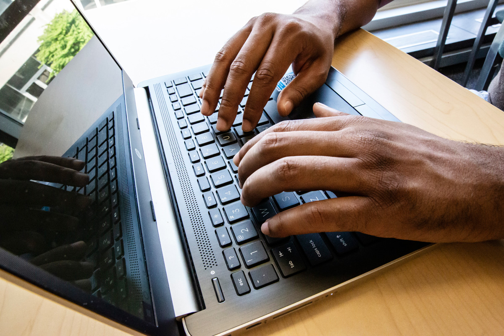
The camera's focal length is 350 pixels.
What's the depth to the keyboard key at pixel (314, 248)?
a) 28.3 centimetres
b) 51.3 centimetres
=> a
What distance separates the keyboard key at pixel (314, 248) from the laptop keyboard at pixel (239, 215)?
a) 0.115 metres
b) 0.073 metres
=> b
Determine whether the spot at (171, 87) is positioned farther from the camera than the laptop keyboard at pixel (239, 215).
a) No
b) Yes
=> b
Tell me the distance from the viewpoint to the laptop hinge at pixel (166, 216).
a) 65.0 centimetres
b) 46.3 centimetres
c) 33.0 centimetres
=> c
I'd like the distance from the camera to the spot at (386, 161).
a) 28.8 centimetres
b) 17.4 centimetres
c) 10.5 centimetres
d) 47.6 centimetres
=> a
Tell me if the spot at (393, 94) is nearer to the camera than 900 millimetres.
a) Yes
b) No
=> a
